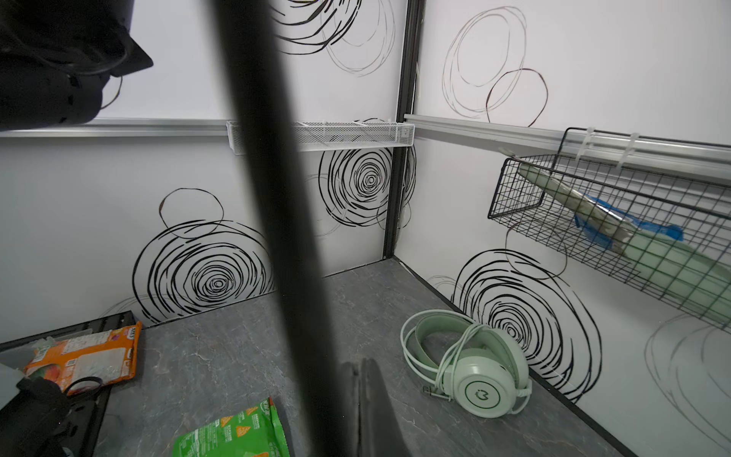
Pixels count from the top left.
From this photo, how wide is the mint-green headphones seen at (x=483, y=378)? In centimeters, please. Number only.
14.7
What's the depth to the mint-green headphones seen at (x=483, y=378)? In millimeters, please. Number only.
402
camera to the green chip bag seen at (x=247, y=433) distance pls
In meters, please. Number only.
0.362
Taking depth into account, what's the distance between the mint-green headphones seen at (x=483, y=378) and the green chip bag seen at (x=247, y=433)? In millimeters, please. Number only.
361
